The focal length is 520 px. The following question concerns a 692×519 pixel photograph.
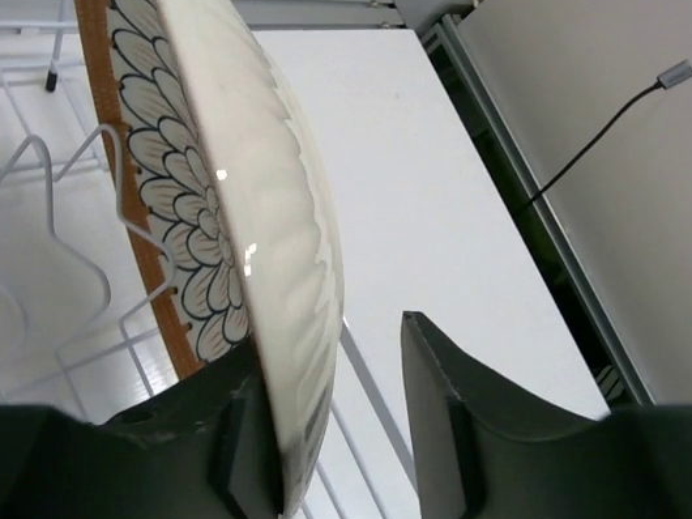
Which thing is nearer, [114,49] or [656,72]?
[114,49]

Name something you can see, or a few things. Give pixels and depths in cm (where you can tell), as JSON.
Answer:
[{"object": "table", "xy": [384, 126], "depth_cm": 49.6}, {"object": "thin grey cable", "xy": [602, 132]}, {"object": "rack wires", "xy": [5, 191]}, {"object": "upright plate", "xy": [227, 191], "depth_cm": 8.7}]

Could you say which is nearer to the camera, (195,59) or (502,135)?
(195,59)

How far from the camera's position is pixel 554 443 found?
42 mm

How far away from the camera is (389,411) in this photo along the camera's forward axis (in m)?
0.384

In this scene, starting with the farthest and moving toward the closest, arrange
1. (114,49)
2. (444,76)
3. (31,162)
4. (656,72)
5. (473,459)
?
1. (444,76)
2. (656,72)
3. (31,162)
4. (114,49)
5. (473,459)

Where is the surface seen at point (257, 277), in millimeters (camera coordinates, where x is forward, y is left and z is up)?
(91, 15, -3)

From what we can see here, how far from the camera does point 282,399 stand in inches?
3.88

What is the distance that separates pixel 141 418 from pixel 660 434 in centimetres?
6.5

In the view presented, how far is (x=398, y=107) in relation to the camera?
1.702ft

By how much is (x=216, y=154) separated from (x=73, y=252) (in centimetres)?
24.6

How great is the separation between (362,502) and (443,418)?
0.971ft

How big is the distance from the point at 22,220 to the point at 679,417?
0.326m

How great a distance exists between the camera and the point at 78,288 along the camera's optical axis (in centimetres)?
29.2

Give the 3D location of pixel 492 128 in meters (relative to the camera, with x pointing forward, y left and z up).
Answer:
(0.763, -0.221, 0.196)

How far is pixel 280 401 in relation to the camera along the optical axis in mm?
98

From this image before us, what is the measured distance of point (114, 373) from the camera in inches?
11.32

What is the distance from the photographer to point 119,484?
1.86 inches
